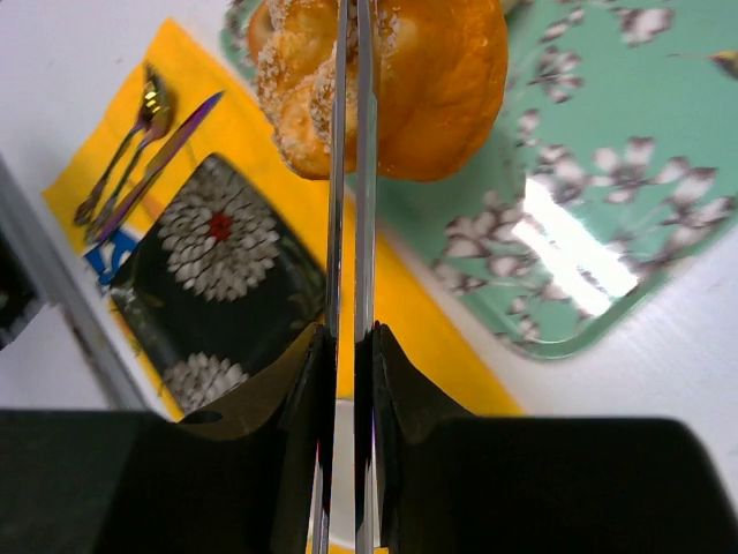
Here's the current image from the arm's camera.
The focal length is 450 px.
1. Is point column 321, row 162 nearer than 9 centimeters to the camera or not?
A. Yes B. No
B
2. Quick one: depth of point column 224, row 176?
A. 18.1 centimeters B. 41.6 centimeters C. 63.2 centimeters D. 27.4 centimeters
B
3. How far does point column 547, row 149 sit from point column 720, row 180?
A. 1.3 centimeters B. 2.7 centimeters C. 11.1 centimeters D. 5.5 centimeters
C
